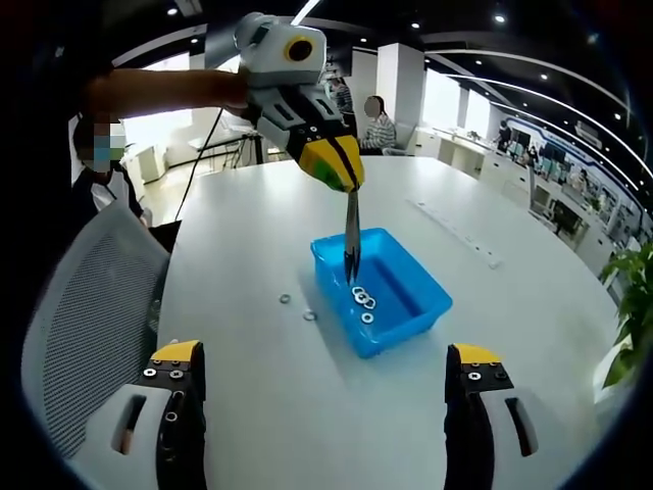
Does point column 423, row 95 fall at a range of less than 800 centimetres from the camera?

yes

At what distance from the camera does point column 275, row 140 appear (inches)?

6.1 inches

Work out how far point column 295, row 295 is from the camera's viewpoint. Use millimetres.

286 millimetres

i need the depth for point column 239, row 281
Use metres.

0.300 metres

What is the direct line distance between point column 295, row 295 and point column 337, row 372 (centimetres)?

12.0 centimetres

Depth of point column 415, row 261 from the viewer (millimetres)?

268 millimetres

